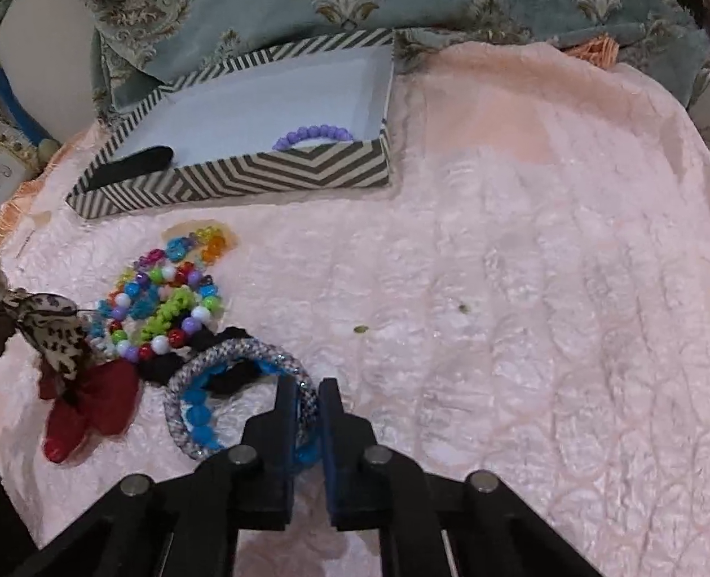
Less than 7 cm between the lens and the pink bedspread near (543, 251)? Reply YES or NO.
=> NO
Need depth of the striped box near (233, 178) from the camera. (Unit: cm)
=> The striped box near (233, 178) has a depth from the camera of 21.7 cm.
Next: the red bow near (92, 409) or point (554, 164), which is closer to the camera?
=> Comparing how far the red bow near (92, 409) and point (554, 164) are from the camera, the nearer is the red bow near (92, 409).
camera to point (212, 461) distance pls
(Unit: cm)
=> In this image, the depth of point (212, 461) is roughly 7.0 cm.
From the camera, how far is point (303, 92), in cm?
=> Along the camera's viewing axis, point (303, 92) is 30.4 cm out.
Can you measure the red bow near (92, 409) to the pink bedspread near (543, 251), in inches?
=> The red bow near (92, 409) and the pink bedspread near (543, 251) are 9.6 in apart.
